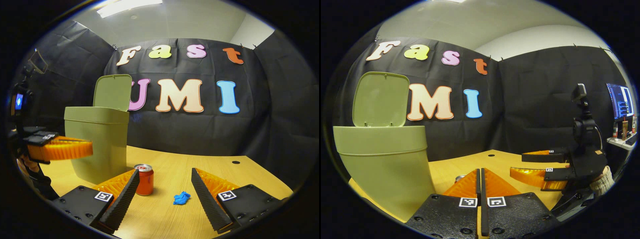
(1) Estimate the distance that separates the red pop can at x=143, y=179 and the green bin at x=99, y=142. Tell me briefly.
Solution: The distance is about 157 mm.
(2) Can you tell how far the red pop can at x=143, y=179 is from the camera? Tell me briefly.
Solution: It's 232 mm away.
(3) Pixel x=201, y=155 is how far from the blue crumpled paper at x=181, y=198? Tell me briefly.
Solution: About 527 mm, straight-line.
(4) Find the depth of the blue crumpled paper at x=181, y=198. Tell me briefly.
Solution: I'd say 208 mm.
